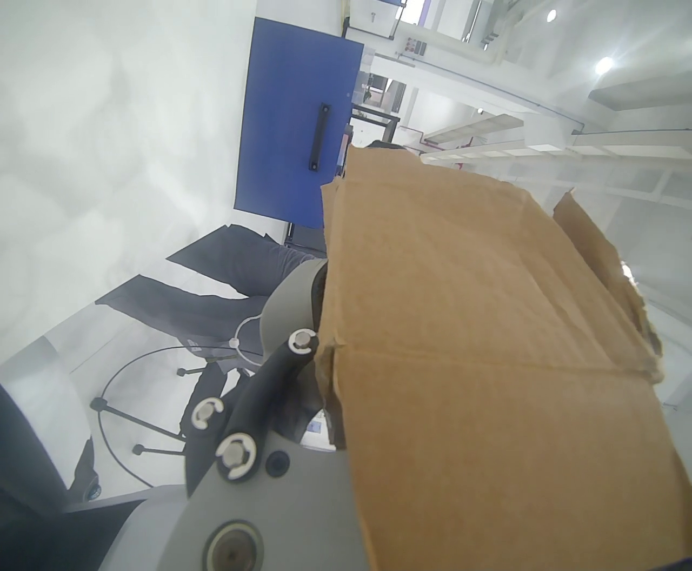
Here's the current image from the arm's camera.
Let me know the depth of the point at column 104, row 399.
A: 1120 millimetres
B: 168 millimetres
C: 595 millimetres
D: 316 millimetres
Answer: A
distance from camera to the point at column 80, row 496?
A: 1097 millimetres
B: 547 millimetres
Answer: B
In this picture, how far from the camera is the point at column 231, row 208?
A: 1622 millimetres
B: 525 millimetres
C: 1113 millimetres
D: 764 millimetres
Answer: B
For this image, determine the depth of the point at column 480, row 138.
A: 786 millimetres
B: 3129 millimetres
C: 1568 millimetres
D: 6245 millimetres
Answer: D
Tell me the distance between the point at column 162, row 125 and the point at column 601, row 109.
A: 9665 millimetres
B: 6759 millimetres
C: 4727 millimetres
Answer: B
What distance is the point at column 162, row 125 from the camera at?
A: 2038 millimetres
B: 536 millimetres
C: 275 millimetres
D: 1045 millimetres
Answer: C
